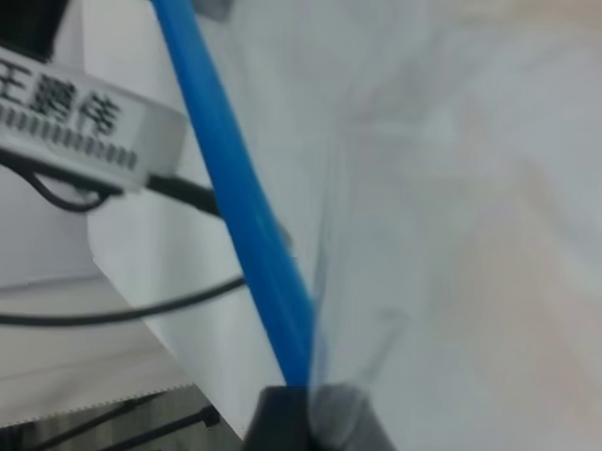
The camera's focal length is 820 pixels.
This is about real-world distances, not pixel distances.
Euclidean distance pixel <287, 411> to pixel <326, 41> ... 0.301 m
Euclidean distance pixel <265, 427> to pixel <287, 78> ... 0.319 m
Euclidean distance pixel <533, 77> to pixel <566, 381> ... 0.107 m
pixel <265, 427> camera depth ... 0.102 m
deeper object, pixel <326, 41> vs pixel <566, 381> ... pixel <326, 41>
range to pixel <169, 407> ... 2.340 m
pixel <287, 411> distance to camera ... 0.107 m
